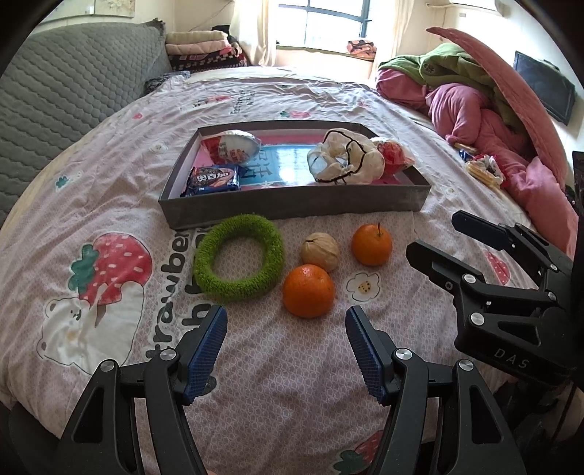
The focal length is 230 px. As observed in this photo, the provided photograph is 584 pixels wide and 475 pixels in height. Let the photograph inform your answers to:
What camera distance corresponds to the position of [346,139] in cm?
24.9

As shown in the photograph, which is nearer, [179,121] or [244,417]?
[244,417]

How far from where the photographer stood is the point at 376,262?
18.9 cm

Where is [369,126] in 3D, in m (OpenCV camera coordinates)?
(0.193, -0.295, 0.456)

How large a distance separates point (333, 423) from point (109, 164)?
0.482 m

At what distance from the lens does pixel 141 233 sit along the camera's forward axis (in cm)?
19.5

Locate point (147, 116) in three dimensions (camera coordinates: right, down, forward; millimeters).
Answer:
(-392, -373, 453)

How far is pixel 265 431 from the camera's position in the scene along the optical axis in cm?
11.0

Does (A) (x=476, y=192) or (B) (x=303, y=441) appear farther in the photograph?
(A) (x=476, y=192)

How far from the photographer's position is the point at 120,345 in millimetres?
128

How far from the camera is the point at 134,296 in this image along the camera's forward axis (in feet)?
0.506

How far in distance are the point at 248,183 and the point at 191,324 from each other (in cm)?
17.6

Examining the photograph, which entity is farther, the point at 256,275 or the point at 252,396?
the point at 256,275

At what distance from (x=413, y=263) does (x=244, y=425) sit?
0.497ft

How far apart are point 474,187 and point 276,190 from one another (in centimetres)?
38.9

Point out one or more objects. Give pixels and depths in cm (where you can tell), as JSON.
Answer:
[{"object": "green fuzzy ring", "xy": [239, 258]}, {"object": "blue snack packet", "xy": [214, 180], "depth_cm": 21.6}, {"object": "walnut", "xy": [320, 251], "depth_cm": 17.6}, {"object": "grey shallow box", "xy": [292, 206], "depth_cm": 21.8}, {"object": "pink strawberry-print sheet", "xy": [110, 256], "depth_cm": 17.2}, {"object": "white drawstring pouch", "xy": [347, 161], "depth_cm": 23.2}]

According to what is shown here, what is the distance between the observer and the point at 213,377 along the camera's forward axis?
12.9cm

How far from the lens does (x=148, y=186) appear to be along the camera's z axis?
0.263 m
